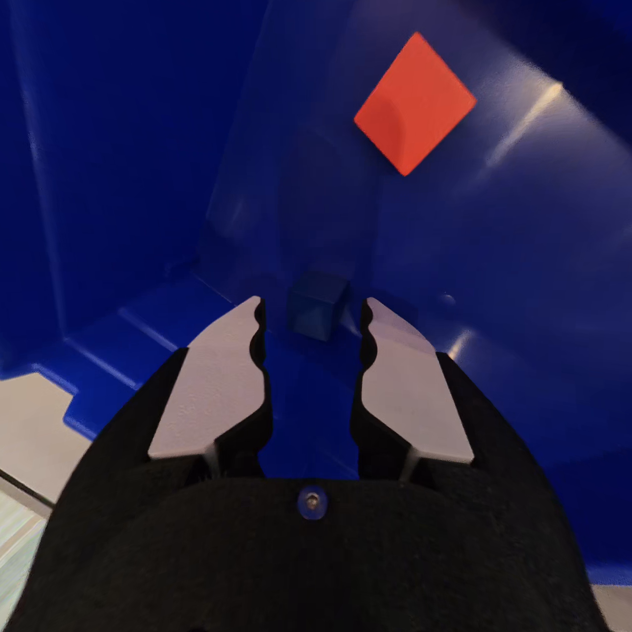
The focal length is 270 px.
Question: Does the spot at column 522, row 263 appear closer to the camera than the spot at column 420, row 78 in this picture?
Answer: no

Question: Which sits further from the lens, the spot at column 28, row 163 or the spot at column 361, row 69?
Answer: the spot at column 361, row 69

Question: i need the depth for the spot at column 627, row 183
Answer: roughly 9.1 centimetres

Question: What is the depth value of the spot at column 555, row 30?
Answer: roughly 7.9 centimetres

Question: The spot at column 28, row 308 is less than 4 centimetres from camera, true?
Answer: no

